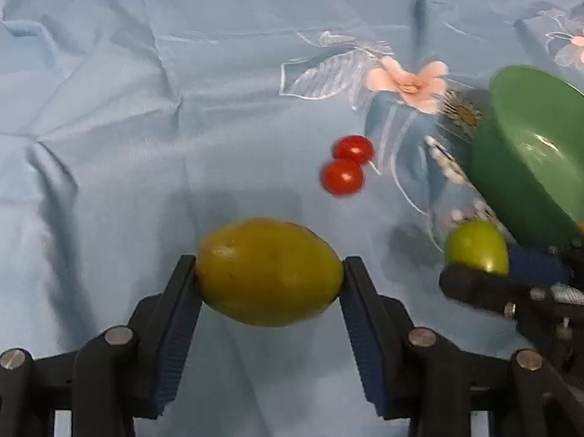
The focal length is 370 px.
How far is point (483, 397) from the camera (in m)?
0.06
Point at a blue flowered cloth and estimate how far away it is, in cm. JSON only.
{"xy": [124, 87], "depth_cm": 26.3}
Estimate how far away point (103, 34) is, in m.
0.30
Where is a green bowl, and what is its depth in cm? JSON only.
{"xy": [551, 163], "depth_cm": 31.5}
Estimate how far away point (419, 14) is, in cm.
43.6
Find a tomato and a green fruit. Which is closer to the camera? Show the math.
Tomato: at (342, 177), depth ~ 25.5 cm
Green fruit: at (262, 272), depth ~ 9.9 cm
Compare the depths: 9.9 < 25.5
Closer to the camera: green fruit
